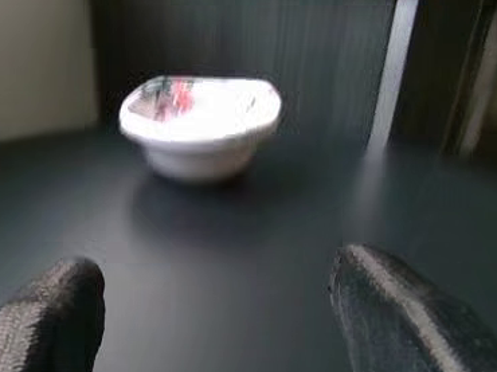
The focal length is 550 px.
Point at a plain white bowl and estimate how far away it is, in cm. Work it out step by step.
Location: (204, 144)
Edges: (121, 129), (274, 129)
Size in pixels = 274 - 121 = 153 px
Physical size ≈ 13.5 cm
Distance = focal length · physical size / size in pixels = 550 · 13.5 / 153 = 48.5 cm
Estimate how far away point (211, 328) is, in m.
0.33
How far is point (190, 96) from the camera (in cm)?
53.6
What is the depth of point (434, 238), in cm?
40.9
